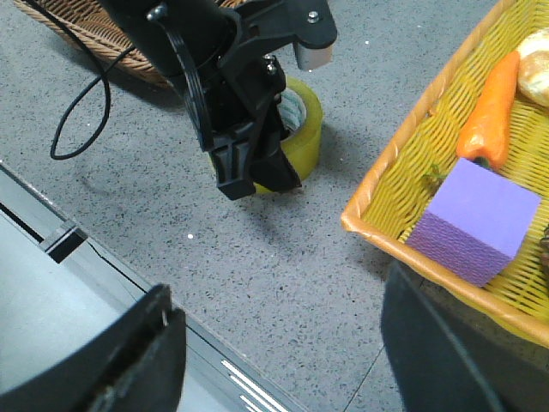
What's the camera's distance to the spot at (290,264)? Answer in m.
0.344
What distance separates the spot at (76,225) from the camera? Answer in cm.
37.5
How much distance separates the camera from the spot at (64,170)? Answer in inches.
16.1
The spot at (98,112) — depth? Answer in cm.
45.5
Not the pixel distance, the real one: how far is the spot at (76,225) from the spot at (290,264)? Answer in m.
0.192
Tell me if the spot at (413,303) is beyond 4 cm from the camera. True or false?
True
